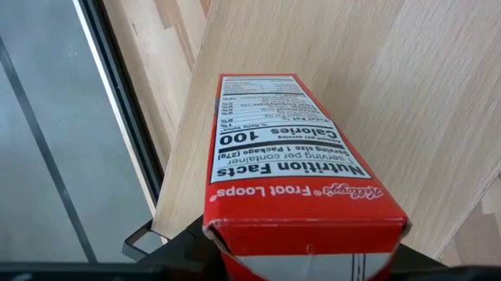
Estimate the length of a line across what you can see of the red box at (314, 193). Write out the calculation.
True size ≈ 4.1 cm
Endpoints: (206, 193), (389, 193)
Size in pixels = 389 − 206 = 183 px
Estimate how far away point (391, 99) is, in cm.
16.4
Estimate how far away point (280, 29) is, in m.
0.17
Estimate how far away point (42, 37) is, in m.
1.37
